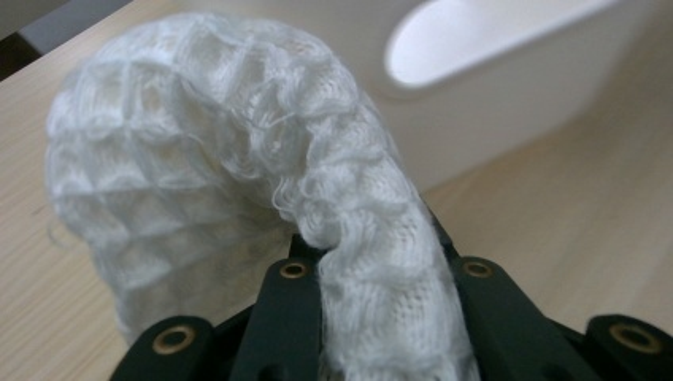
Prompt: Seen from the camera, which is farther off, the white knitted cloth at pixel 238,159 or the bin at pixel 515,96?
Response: bin

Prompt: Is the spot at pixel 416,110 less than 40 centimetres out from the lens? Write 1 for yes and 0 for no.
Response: 1

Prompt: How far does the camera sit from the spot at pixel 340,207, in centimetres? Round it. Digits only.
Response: 8

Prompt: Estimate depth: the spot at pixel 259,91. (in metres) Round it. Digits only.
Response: 0.08

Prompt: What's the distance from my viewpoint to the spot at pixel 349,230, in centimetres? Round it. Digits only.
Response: 7

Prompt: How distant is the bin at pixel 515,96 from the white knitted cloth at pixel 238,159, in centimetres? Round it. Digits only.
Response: 19

